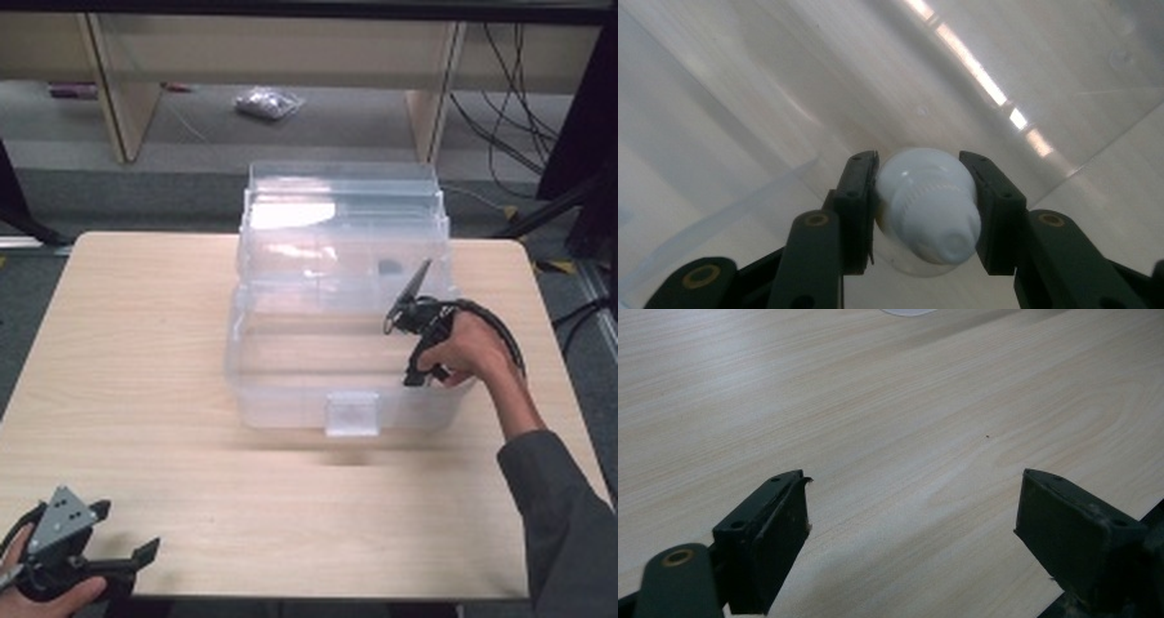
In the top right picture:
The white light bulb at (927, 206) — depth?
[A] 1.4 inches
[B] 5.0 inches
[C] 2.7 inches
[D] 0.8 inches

[C] 2.7 inches

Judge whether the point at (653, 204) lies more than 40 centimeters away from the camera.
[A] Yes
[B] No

[B] No

